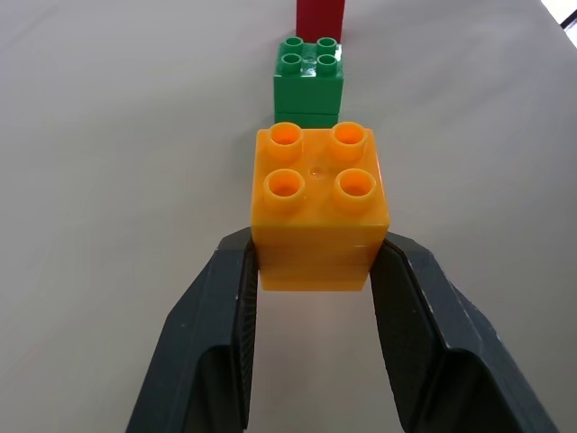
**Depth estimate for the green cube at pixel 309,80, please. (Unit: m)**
0.171 metres

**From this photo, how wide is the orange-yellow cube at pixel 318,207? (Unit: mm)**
32 millimetres

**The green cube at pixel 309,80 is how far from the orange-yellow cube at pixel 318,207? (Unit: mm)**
107 millimetres

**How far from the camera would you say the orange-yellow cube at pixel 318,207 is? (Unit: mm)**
85 millimetres

